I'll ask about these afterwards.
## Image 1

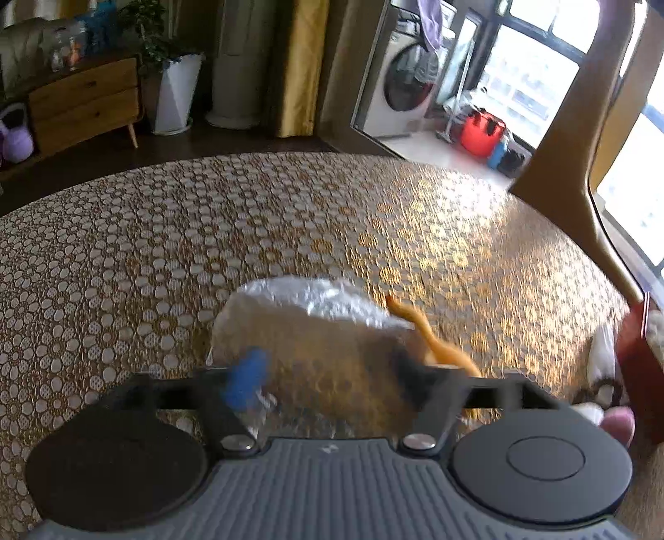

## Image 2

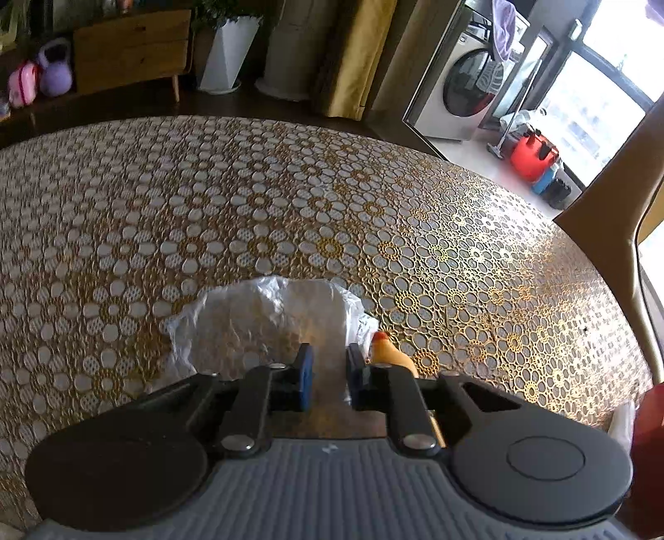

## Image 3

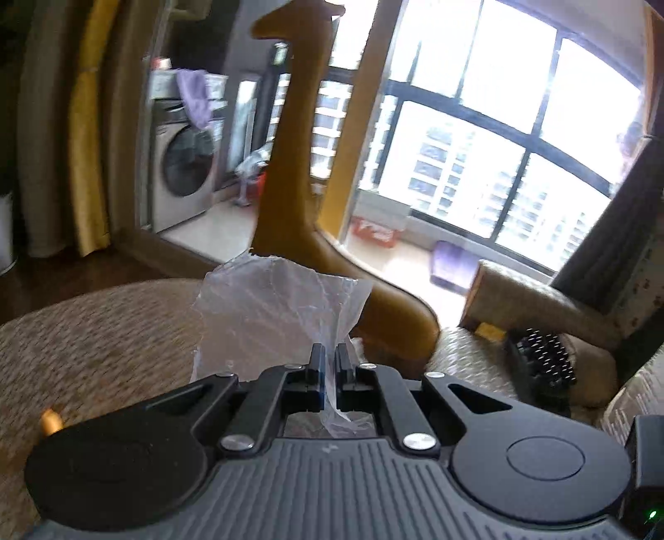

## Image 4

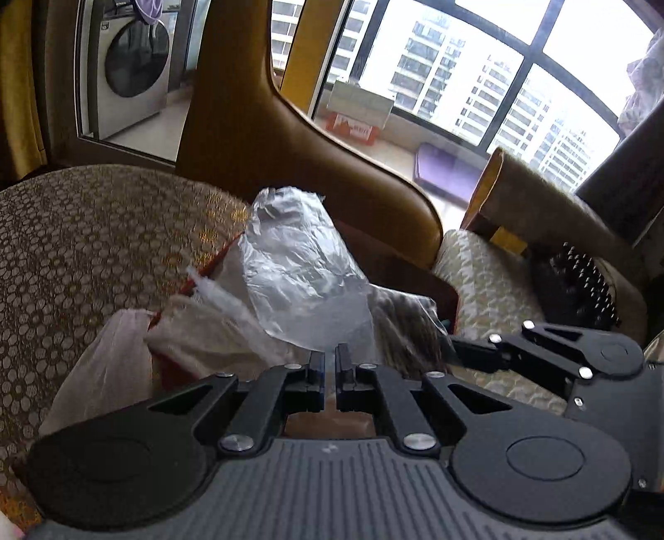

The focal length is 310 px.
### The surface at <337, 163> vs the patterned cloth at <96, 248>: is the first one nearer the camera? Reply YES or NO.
NO

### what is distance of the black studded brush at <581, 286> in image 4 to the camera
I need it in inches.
about 15.1 in

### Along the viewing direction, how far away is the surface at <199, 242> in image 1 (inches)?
about 10.2 in

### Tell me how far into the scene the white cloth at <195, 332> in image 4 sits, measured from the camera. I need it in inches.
about 6.1 in

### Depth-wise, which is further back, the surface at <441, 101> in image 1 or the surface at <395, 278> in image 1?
the surface at <441, 101> in image 1

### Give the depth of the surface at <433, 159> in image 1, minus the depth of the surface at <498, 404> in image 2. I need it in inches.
67.0 in

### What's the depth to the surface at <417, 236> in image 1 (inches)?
about 12.8 in

